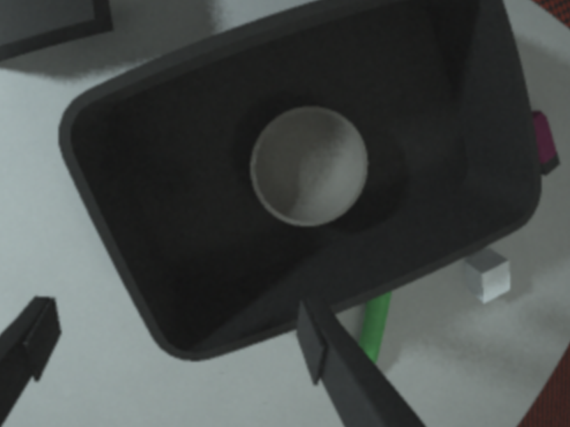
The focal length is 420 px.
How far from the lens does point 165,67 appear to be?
18.3 cm

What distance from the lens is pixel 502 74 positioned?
230mm

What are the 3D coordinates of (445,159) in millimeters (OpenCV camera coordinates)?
(127, -41, 312)

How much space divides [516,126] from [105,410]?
0.400 metres

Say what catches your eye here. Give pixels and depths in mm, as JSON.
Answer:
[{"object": "bin", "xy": [205, 126], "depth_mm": 273}, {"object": "cube", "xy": [487, 274], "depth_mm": 319}, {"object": "plug", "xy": [544, 143], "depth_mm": 309}, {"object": "bowl", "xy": [309, 166], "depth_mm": 289}]

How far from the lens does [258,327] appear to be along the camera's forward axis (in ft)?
0.779

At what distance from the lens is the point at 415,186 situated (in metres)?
0.313

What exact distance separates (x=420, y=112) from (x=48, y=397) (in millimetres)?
403

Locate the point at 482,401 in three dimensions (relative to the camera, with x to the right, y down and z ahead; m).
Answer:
(0.233, 0.208, 0.409)

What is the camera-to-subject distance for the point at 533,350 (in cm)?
40.2

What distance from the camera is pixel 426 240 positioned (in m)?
0.265

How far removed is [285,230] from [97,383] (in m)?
0.212

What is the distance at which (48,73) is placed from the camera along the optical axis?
9.59 inches

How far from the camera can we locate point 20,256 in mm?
275

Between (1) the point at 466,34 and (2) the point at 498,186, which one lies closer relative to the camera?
(1) the point at 466,34

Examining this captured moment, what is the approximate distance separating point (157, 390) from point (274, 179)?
21.0 cm
